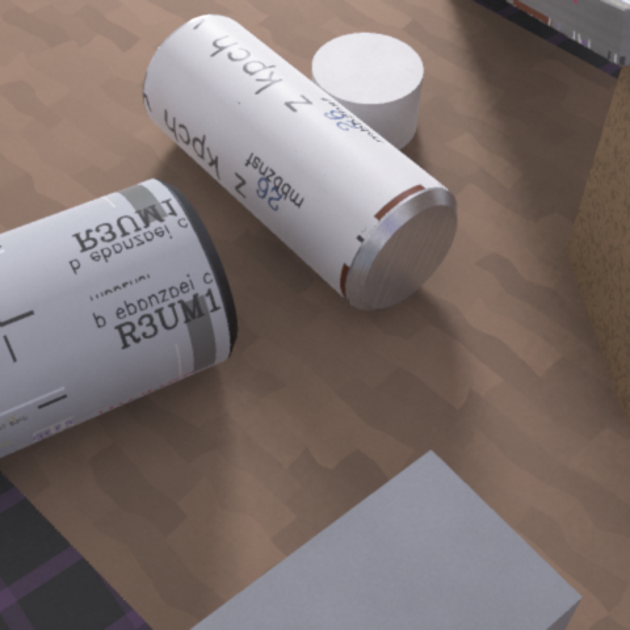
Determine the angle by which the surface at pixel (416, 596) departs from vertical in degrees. 90°.
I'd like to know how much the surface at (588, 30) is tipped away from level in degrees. 90°.
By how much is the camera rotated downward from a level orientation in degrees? 52°.
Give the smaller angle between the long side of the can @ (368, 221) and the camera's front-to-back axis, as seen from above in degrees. 41°.
